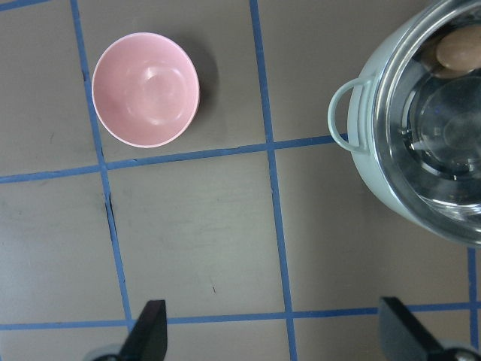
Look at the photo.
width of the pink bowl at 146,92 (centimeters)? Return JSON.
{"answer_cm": 13.4}
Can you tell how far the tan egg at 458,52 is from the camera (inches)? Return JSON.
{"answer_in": 13.6}
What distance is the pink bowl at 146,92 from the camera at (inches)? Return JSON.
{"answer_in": 18.0}
